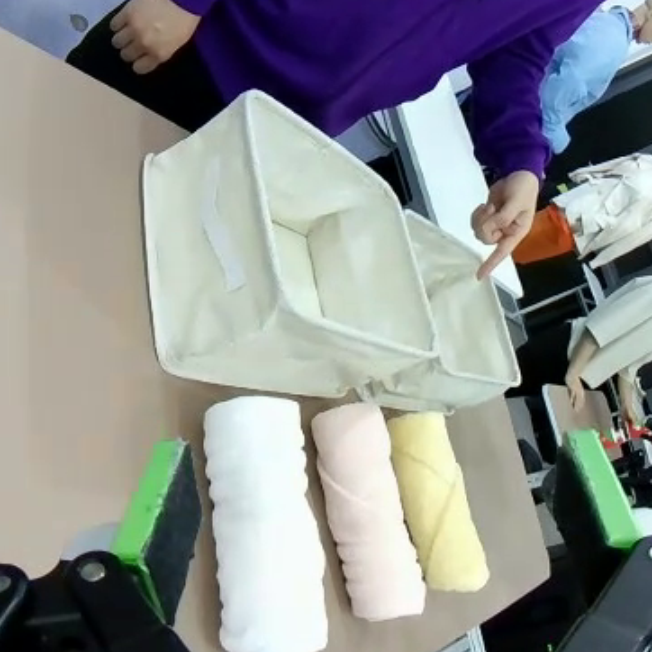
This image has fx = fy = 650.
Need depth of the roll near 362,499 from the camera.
59.3 cm

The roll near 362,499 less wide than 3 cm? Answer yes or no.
no

